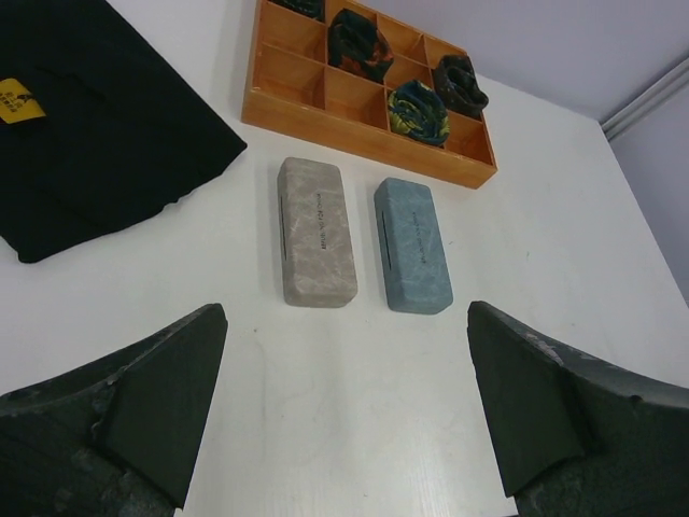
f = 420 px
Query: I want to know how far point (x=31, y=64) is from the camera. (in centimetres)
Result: about 36.2 centimetres
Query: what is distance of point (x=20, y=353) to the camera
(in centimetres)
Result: about 29.9 centimetres
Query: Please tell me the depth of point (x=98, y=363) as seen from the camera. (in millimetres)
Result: about 92 millimetres
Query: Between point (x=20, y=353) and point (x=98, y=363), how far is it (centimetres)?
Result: about 28.0 centimetres
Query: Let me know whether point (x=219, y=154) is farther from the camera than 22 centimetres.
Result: yes
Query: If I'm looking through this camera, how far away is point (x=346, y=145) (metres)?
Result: about 0.524 metres
